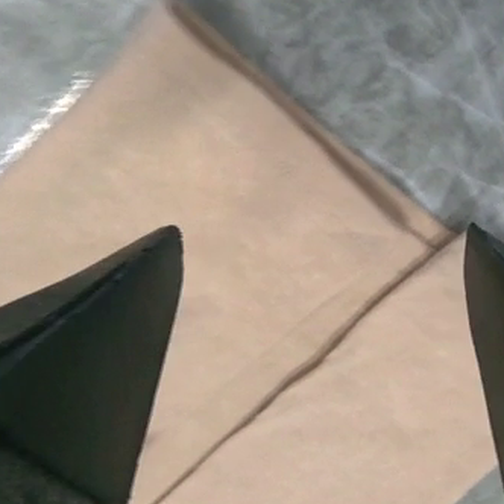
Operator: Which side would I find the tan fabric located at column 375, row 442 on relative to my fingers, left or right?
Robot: right
